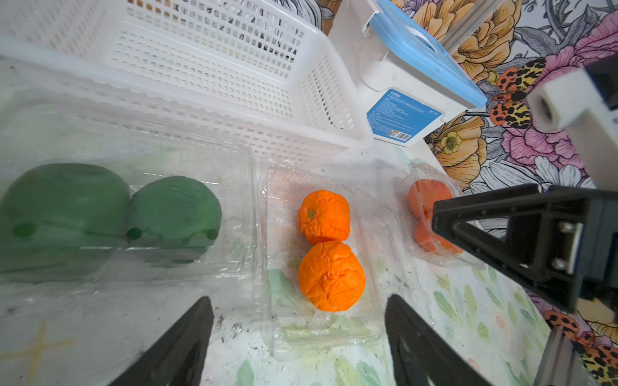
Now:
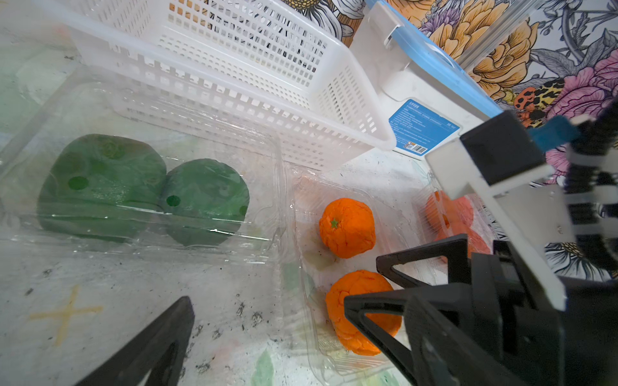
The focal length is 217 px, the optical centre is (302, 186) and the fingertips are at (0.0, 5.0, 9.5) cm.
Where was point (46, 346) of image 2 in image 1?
[18, 384]
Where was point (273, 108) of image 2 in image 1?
[241, 119]
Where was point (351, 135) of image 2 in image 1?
[327, 139]
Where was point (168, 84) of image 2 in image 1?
[124, 101]
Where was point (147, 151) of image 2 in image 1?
[106, 178]
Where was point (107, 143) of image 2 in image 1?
[59, 178]
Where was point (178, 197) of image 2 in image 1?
[140, 228]
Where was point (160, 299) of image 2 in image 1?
[136, 322]
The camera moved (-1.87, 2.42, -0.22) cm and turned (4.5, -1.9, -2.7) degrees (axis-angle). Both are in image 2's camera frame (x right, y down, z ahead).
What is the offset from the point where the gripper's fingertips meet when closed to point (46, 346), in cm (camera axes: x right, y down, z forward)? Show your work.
Same point in image 1: (18, 384)
Lens distortion: small
Without the rotation = (18, 384) rotated by (-4.5, 1.9, 2.7) degrees = (7, 393)
Shift in y = 393 - 346 = 47 px
Pixels from centre = 393 - 186 = 207 px
Depth = (focal length * move down - pixels from centre * move ahead) / shift = (217 * 2.42 - 207 * (-0.22)) / 47 = (525.14 - (-45.54)) / 47 = 570.68 / 47 = 12.1 cm
Right of the camera ~ -14.3 cm
Down from the camera ~ 8.4 cm
From the fingertips = (right, down, depth) - fingertips = (-14.3, 8.4, 12.1) - (0.0, 5.0, 9.5) = (-14.3, 3.4, 2.6) cm
If I closed now, would that point be between the fingertips? no
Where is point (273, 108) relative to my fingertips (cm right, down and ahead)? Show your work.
Same point in image 1: (241, 119)
Lens distortion: small
Without the rotation = (241, 119) rotated by (-4.5, 1.9, 2.7) degrees = (253, 135)
Shift in y = 135 - 108 = 27 px
Pixels from centre = 135 - 186 = -51 px
Depth = (focal length * move down - pixels from centre * move ahead) / shift = (217 * 2.42 - (-51) * (-0.22)) / 27 = (525.14 - 11.22) / 27 = 513.92 / 27 = 19.0 cm
Right of the camera ~ -2.5 cm
Down from the camera ~ -6.4 cm
From the fingertips = (right, down, depth) - fingertips = (-2.5, -6.4, 19.0) - (0.0, 5.0, 9.5) = (-2.5, -11.4, 9.5) cm
If I closed now, would that point be between the fingertips? no
